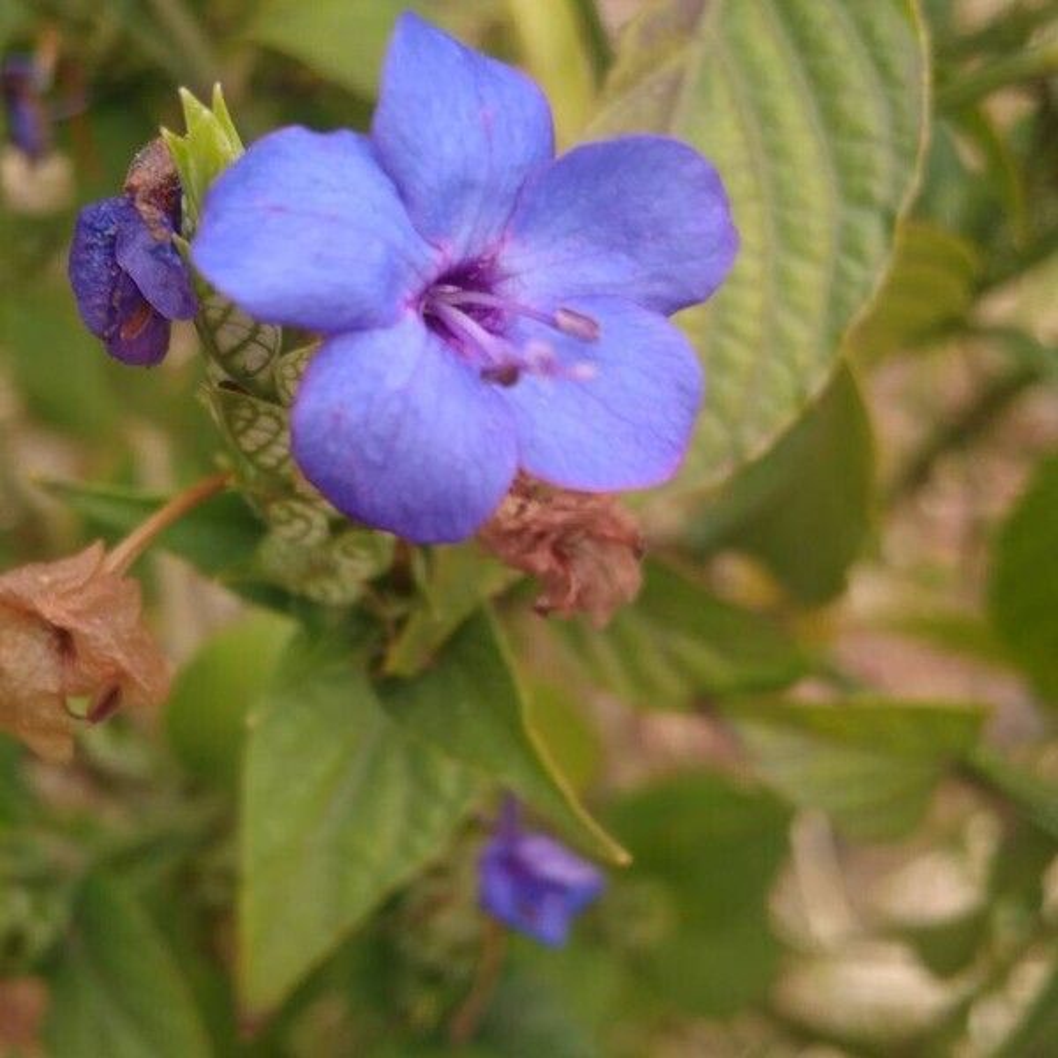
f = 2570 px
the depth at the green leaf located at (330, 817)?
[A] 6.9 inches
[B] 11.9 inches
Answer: A
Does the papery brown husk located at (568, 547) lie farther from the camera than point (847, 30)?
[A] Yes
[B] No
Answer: B
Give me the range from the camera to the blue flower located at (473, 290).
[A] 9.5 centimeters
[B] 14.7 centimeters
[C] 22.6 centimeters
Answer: B
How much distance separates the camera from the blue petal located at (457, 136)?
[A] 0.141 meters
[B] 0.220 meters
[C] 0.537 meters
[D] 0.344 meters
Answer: A
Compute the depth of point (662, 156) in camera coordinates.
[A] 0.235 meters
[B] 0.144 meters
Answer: B
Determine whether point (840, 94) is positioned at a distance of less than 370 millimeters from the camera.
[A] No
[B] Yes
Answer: B
